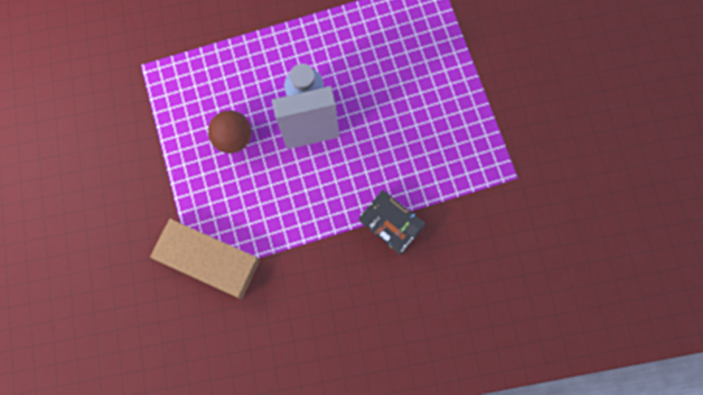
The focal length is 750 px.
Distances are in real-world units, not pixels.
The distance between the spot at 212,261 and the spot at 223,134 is 6.2 inches.
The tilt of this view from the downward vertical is 13°.
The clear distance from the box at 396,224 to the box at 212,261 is 5.3 inches.
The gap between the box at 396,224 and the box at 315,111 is 3.7 inches.
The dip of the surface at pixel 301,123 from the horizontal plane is 90°.
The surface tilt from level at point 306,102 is 1°.
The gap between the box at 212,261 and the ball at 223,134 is 4.1 inches.
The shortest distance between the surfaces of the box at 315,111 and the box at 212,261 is 5.8 inches.
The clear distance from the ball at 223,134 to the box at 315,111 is 1.5 inches.
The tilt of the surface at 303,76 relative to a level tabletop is 1°.
